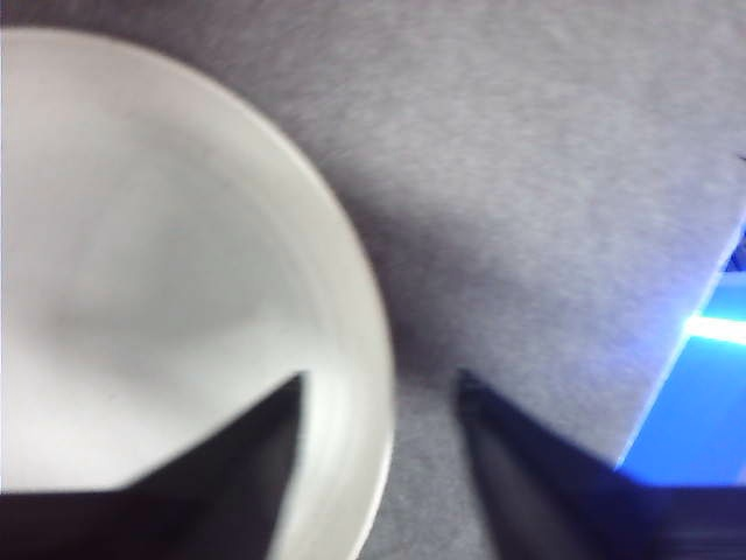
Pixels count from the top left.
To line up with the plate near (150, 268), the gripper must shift left.
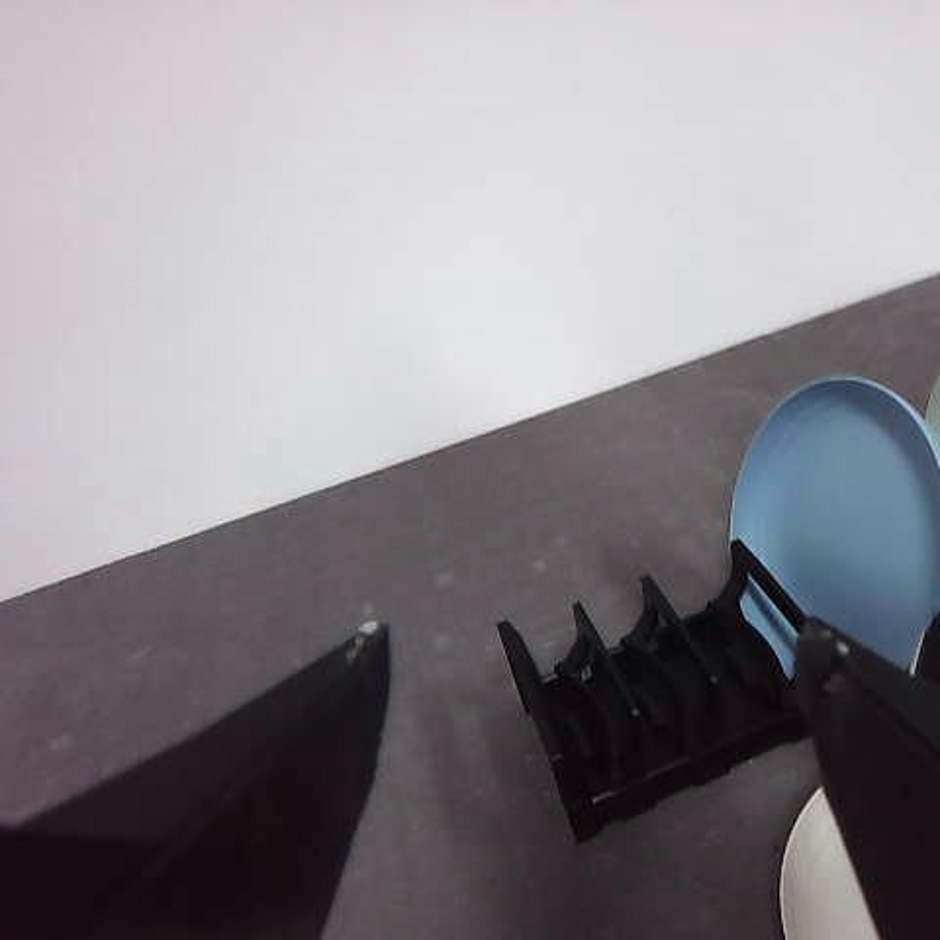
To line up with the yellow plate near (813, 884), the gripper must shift right.
